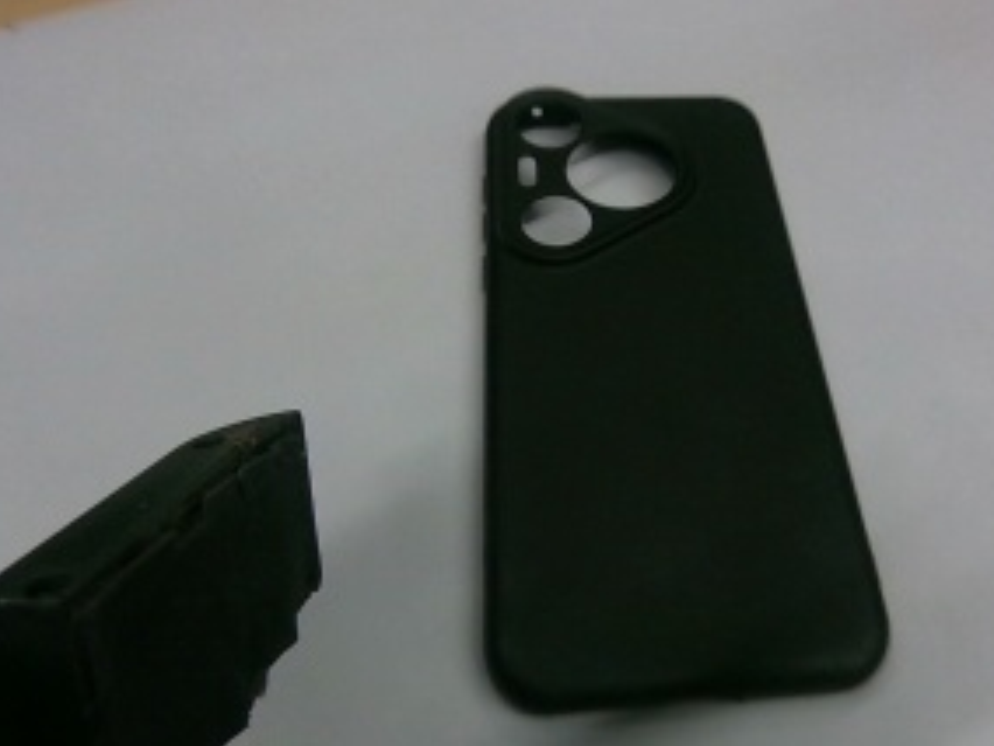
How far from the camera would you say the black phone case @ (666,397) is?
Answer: roughly 6.7 in
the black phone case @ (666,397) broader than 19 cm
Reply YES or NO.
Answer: NO
